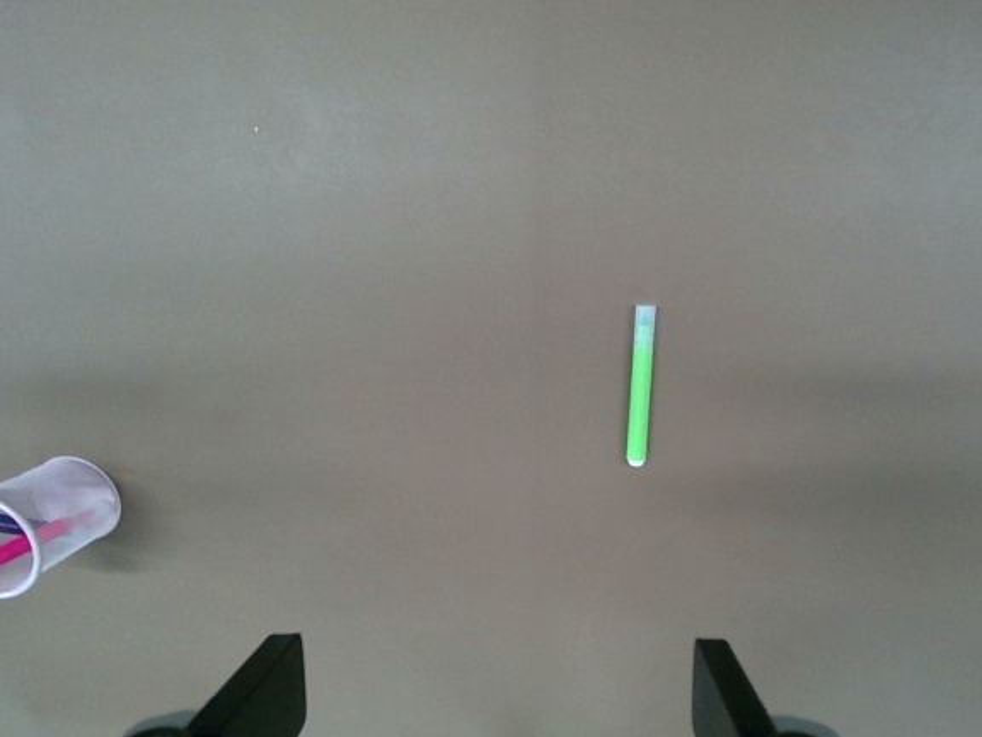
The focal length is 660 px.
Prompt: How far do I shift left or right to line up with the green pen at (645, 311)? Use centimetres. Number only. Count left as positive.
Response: -8.9

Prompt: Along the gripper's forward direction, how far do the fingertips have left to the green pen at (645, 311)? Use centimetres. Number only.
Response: 36.6

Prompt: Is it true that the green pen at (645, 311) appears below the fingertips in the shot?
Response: no

